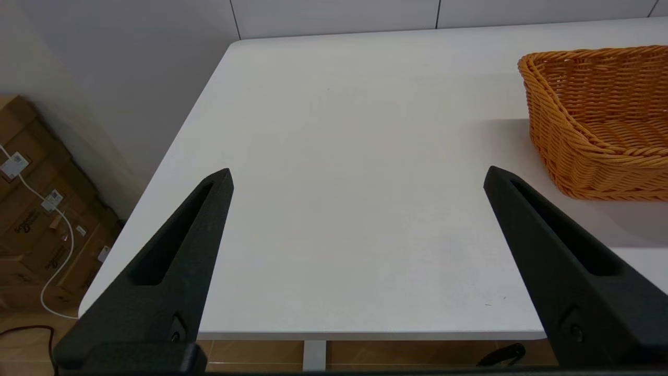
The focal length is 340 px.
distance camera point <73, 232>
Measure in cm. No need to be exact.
106 centimeters
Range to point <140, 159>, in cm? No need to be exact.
98 centimeters
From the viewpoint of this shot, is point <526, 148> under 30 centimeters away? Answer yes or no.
No
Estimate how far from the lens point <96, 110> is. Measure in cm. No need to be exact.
86 centimeters
